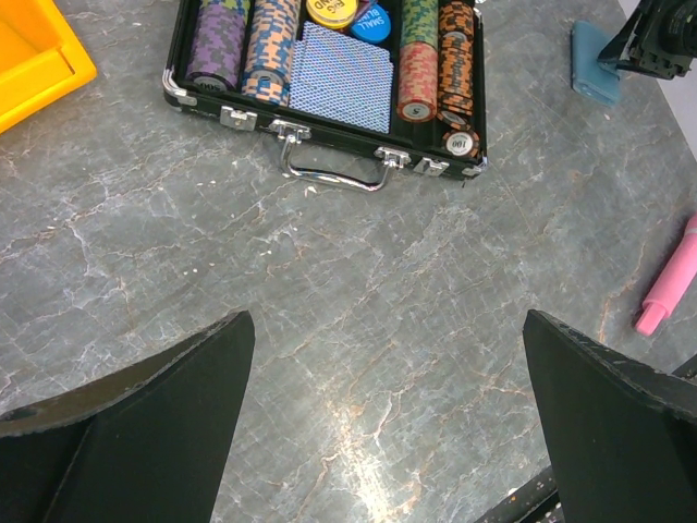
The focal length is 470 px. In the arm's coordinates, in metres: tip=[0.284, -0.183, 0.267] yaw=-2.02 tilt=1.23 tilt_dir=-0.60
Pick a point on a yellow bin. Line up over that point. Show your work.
Yellow bin: at (7, 57)
Where the gripper would land: (267, 380)
Gap right in the image ≈ -0.210 m
Gap up in the image ≈ 0.223 m
Image right, in the arm's axes = (cos(yaw), sin(yaw)) = (cos(-2.02), sin(-2.02)) = (-0.434, -0.901)
Image up, in the arm's axes = (-sin(yaw), cos(yaw)) = (0.901, -0.434)
Move = gap right · image right + gap up · image up = -0.210 · (-0.434, -0.901) + 0.223 · (0.901, -0.434) = (0.292, 0.092) m
Target = tip + move = (0.284, -0.183) + (0.292, 0.092) = (0.576, -0.091) m
Length of the move = √(0.292² + 0.092²) = 0.306 m
Lined up already (within 0.02 m)? 0.306 ≥ 0.02, so no
